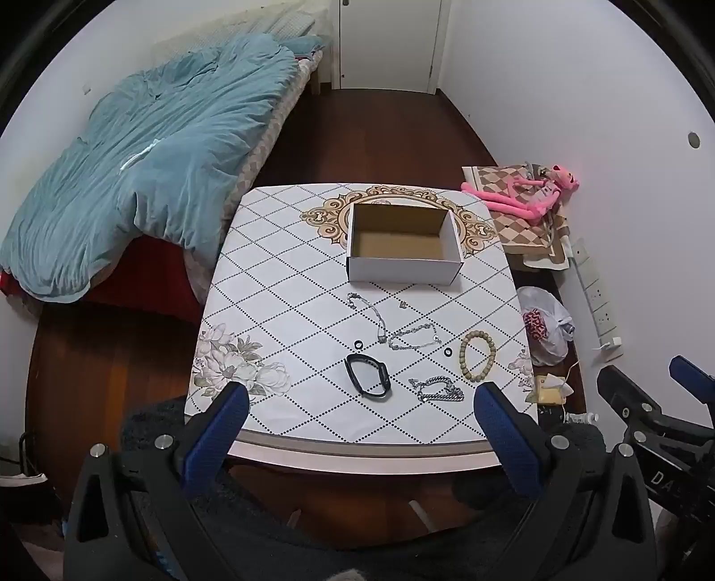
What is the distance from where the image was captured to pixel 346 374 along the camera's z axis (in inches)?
15.47

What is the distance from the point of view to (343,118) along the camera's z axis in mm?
1585

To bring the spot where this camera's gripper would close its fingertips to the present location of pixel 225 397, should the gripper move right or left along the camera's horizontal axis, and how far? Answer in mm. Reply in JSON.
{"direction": "left", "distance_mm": 52}

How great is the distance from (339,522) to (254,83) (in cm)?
144.4

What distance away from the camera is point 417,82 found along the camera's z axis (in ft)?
5.962

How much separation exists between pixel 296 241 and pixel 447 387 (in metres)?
0.368

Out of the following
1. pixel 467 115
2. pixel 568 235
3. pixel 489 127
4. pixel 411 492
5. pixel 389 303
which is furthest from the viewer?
pixel 467 115

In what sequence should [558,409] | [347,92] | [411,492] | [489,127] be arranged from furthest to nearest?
[347,92] → [489,127] → [558,409] → [411,492]

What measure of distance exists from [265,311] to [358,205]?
9.57 inches

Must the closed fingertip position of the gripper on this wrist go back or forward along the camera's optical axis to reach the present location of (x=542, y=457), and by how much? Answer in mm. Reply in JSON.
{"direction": "back", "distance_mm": 70}

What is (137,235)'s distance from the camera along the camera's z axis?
1.375 ft

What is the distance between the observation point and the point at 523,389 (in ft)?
1.243

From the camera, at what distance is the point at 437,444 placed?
0.346 metres

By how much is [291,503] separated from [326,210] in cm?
79.0

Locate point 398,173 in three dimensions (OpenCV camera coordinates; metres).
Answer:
(0.199, -0.668, 1.288)

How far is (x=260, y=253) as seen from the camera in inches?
19.19

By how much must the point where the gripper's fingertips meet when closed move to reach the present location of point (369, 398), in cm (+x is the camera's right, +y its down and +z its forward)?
(1.5, 10.1, 24.7)

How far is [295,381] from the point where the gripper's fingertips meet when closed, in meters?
0.282

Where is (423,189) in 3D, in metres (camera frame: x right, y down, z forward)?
(0.148, -0.263, 0.582)

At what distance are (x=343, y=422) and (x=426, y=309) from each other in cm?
22.3

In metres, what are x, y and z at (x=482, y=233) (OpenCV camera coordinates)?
(0.262, -0.149, 0.528)

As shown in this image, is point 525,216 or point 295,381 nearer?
point 295,381

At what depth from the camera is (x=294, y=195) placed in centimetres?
56.3

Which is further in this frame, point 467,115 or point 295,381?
point 467,115

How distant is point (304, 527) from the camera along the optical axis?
0.592m

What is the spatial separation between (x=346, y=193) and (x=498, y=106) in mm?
1286
